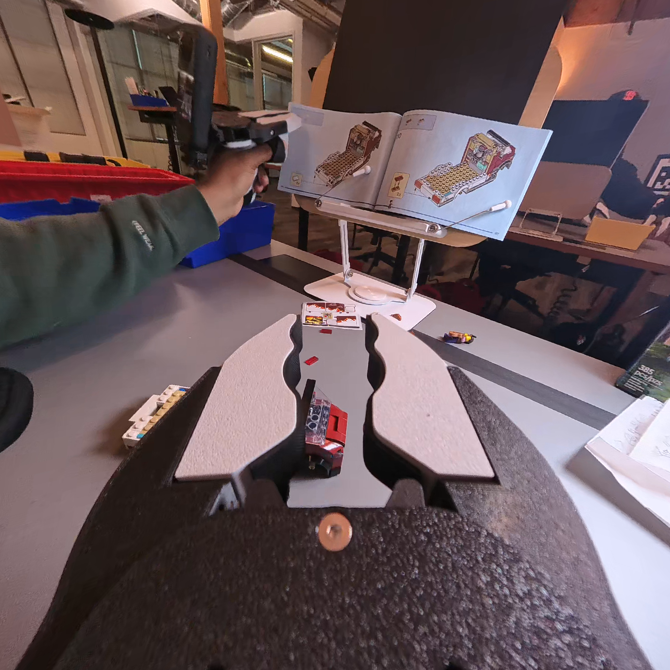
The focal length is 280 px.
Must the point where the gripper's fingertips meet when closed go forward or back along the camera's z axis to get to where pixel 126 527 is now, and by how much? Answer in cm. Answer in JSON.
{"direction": "back", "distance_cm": 9.1}

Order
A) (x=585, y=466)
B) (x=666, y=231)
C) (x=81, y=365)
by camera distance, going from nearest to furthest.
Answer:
1. (x=585, y=466)
2. (x=81, y=365)
3. (x=666, y=231)

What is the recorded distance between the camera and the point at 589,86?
13.994 ft

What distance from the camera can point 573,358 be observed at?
440 millimetres

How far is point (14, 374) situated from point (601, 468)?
578 millimetres

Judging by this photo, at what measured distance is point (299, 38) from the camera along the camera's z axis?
3940 millimetres

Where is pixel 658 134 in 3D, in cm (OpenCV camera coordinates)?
(397.9, -246.7, 345.9)

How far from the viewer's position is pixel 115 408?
0.894 ft

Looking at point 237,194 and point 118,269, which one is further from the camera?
point 237,194

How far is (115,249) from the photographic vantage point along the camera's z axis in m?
0.313

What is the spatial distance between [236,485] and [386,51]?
545mm

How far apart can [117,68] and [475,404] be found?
720.1cm

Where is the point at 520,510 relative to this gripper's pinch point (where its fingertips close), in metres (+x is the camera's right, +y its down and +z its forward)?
(0.037, 0.043, -0.088)

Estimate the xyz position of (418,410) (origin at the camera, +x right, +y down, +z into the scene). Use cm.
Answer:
(2.3, 2.1, 7.8)

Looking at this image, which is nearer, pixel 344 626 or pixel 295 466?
pixel 344 626

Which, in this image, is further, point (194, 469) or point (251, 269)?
point (251, 269)

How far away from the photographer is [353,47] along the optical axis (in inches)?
16.14

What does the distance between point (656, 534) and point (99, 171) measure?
1.270m

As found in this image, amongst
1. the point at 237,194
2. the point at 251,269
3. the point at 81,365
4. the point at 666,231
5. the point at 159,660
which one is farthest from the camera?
the point at 666,231

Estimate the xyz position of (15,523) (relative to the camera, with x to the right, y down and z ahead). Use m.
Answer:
(-0.213, 0.126, 0.187)

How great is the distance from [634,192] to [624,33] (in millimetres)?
4900

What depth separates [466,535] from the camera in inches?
1.93

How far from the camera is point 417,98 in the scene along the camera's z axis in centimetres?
37.8

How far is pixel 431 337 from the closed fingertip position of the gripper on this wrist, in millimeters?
343

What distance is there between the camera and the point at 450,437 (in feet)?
0.232

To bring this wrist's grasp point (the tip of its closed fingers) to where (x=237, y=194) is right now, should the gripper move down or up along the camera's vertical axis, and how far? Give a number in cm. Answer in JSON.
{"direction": "up", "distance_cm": 18.8}

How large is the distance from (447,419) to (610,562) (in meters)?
0.257
